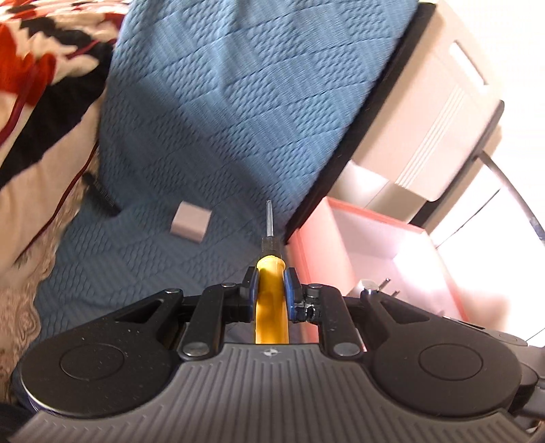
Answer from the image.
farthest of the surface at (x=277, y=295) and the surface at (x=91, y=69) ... the surface at (x=91, y=69)
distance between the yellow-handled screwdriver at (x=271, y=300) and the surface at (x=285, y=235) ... 35.5 cm
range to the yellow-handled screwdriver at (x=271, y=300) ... 12.3 cm
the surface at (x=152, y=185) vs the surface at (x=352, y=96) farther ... the surface at (x=152, y=185)
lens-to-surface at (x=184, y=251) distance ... 35.9 cm
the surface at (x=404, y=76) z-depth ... 30.7 cm
